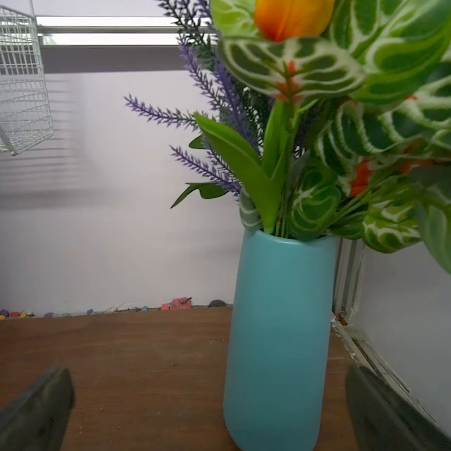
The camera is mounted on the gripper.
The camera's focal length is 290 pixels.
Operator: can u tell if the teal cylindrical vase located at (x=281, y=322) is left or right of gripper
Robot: right
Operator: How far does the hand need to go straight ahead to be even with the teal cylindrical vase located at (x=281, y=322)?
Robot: 0.118 m
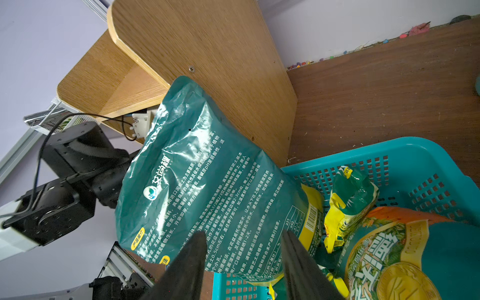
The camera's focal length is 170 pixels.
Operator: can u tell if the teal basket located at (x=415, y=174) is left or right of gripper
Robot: right
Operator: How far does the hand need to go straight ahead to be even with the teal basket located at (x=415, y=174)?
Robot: 0.144 m
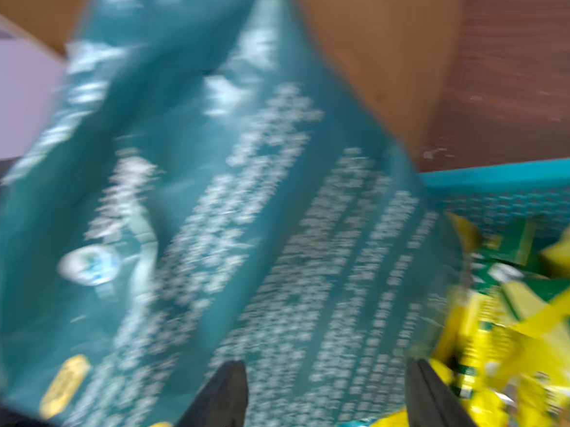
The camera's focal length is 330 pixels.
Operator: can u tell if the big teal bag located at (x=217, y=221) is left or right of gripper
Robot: left
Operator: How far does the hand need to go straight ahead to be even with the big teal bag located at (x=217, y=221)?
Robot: 0.058 m
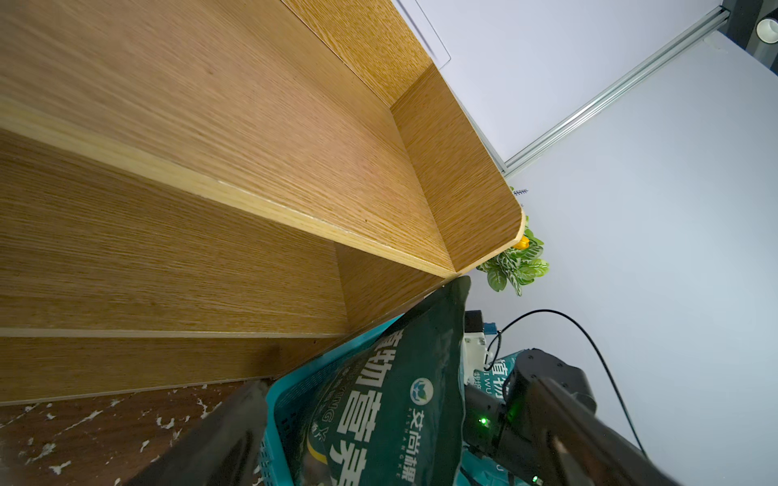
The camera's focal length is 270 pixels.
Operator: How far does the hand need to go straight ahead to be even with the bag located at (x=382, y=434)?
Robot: 0.061 m
